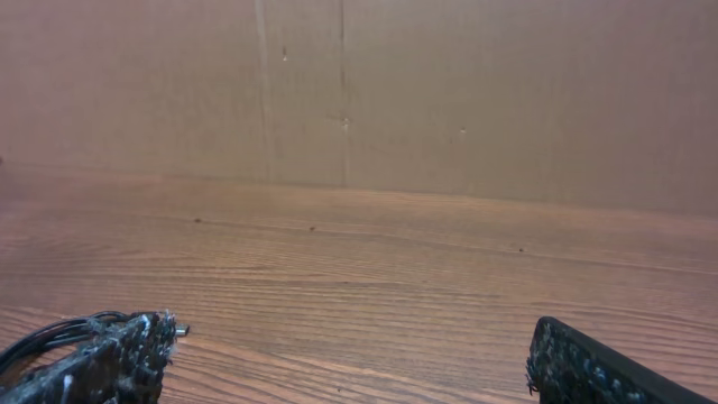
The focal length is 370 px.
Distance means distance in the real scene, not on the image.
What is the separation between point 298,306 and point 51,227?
1.457 ft

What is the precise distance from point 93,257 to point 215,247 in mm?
155

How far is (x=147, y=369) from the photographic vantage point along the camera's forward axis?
8.2 centimetres

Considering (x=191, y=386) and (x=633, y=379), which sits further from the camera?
(x=191, y=386)

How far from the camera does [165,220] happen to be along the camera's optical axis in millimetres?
559

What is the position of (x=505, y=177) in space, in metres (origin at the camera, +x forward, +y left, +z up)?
(0.592, -0.243, 0.036)

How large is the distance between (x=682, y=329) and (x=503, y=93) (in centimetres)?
35.9

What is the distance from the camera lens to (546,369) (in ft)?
0.288

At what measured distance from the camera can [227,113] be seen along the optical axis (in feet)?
2.161

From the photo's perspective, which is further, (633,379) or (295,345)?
(295,345)

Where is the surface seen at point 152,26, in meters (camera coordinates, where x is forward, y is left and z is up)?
(0.628, 0.355, 0.302)

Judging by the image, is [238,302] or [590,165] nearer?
[238,302]

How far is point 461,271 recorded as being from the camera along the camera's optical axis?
0.427 meters

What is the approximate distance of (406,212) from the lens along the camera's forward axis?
0.566 metres

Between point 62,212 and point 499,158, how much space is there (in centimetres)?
71.8

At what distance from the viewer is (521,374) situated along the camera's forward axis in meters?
0.298

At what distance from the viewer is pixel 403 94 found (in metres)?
0.579
